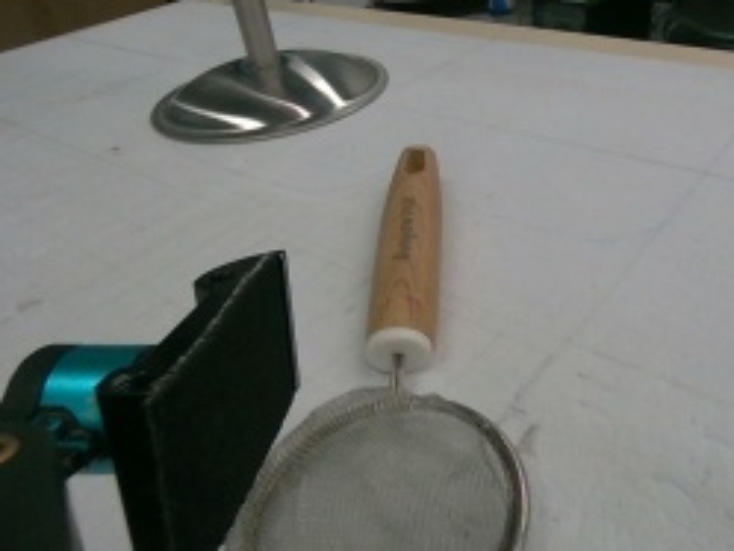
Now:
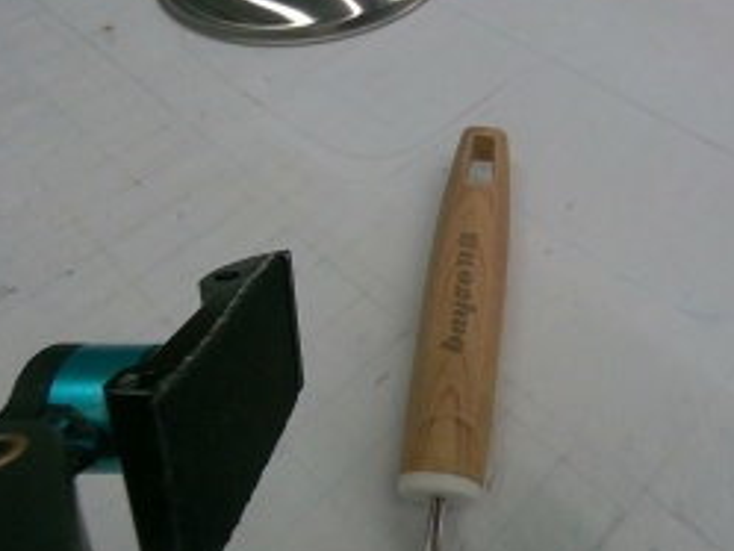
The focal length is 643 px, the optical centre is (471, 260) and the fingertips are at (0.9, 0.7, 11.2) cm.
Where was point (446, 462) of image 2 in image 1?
[401, 319]
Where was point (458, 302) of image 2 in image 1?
[403, 233]
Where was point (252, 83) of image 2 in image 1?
[233, 164]
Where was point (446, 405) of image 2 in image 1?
[398, 289]
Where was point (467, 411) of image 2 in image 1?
[415, 290]
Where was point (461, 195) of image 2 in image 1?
[401, 181]
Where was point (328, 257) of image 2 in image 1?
[302, 248]
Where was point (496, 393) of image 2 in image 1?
[441, 301]
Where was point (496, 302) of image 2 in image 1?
[434, 235]
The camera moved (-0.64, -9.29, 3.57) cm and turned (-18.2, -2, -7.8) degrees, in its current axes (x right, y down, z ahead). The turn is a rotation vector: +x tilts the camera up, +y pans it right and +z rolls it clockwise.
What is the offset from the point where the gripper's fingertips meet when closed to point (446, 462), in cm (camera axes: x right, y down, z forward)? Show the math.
In image 1: (401, 319)
Lens distortion: small
With the camera's turn undone = (401, 319) rotated by (18.2, 2, 7.8) degrees = (429, 104)
Parallax in y = 104 - 462 = -358 px
Pixels from centre = 104 - 260 = -156 px
Depth = (focal length * move down - pixels from centre * move ahead) / parallax = (643 * (-9.29) - (-156) * 3.57) / (-358) = (-5973.47 - (-556.92)) / (-358) = -5416.55 / (-358) = 15.1 cm
Right of the camera = (x - centre x) * depth / focal length = (446 - 471) * 15.1 / 643 = -0.6 cm
Down from the camera = (y - centre y) * depth / focal length = (462 - 260) * 15.1 / 643 = 4.7 cm
Offset = (right, down, depth) - fingertips = (-0.6, 4.7, 15.1) - (0.9, 0.7, 11.2) = (-1.5, 4.0, 3.9) cm
Between the fingers? no
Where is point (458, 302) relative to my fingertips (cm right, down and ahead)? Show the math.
In image 1: (403, 233)
Lens distortion: small
With the camera's turn undone = (403, 233) rotated by (18.2, 2, 7.8) degrees = (441, 11)
Parallax in y = 11 - 302 = -291 px
Pixels from centre = 11 - 260 = -249 px
Depth = (focal length * move down - pixels from centre * move ahead) / parallax = (643 * (-9.29) - (-249) * 3.57) / (-291) = (-5973.47 - (-888.93)) / (-291) = -5084.54 / (-291) = 17.5 cm
Right of the camera = (x - centre x) * depth / focal length = (458 - 471) * 17.5 / 643 = -0.4 cm
Down from the camera = (y - centre y) * depth / focal length = (302 - 260) * 17.5 / 643 = 1.1 cm
Offset = (right, down, depth) - fingertips = (-0.4, 1.1, 17.5) - (0.9, 0.7, 11.2) = (-1.3, 0.4, 6.3) cm
Between the fingers? no
